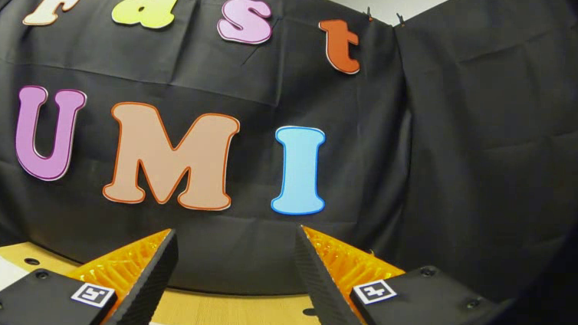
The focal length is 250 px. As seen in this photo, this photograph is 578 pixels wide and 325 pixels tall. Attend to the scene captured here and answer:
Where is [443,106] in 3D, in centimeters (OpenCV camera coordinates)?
(61.1, -20.7, 79.3)

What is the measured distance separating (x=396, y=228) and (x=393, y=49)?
848mm

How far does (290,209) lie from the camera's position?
0.694 meters

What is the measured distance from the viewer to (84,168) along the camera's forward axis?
525 millimetres

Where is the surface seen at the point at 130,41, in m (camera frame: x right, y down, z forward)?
(-0.459, -0.400, 0.530)

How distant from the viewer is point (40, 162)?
45.5 centimetres

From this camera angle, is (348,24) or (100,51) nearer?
(100,51)

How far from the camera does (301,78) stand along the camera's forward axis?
28.10 inches

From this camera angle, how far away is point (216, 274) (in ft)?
2.096

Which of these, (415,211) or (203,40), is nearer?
(203,40)

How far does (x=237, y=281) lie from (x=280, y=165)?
422mm

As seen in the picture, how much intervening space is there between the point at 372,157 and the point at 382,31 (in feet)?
2.193

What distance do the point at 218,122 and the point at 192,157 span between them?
5.00 inches

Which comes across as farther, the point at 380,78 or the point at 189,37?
the point at 380,78

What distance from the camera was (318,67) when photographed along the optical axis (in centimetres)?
74.4

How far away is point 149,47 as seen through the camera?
1.811ft

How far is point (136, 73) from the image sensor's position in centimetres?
54.3

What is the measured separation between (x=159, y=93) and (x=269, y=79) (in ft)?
1.050

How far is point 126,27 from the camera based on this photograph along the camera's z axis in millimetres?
521

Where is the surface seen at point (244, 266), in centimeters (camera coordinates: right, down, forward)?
(-11.2, 34.9, 65.4)

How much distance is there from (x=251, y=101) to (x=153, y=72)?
298 mm
